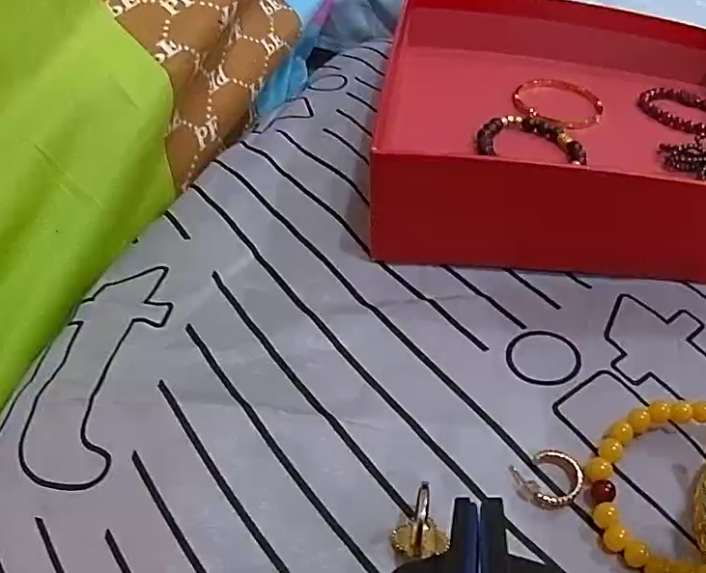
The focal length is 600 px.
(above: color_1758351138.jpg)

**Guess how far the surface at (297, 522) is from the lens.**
0.152 metres

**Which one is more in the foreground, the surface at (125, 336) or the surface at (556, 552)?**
the surface at (556, 552)

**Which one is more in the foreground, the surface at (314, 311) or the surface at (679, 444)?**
the surface at (679, 444)

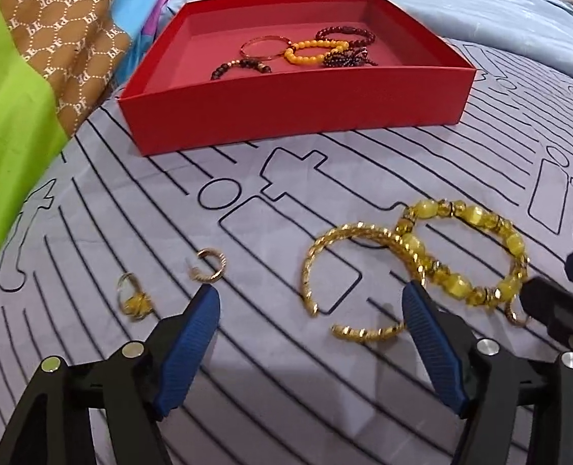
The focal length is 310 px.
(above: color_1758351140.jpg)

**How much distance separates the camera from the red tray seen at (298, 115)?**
0.190 metres

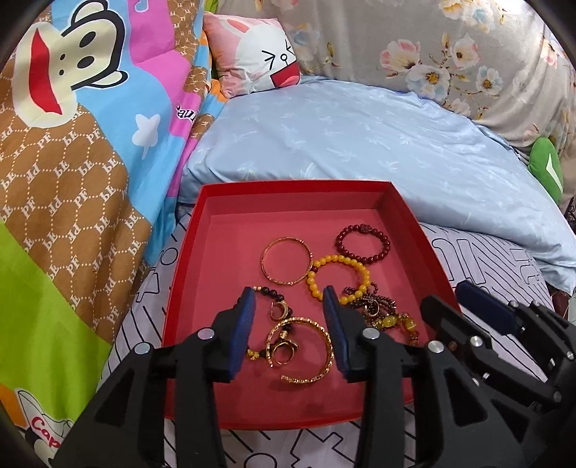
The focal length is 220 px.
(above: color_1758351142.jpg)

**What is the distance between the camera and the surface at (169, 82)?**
0.255 metres

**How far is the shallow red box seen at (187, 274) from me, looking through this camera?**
0.190 metres

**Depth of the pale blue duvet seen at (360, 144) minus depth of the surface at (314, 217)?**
0.084 metres

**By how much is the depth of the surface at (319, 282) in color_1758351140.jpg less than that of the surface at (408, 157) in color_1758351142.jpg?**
0.206 metres

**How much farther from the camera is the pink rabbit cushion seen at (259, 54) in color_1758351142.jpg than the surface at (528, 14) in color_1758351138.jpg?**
0.162 metres

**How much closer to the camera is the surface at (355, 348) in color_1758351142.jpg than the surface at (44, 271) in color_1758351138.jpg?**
0.138 metres

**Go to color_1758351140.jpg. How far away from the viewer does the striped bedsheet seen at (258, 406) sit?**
0.116 metres

